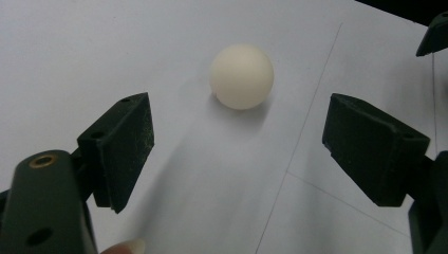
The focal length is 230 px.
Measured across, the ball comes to 1.5 in.
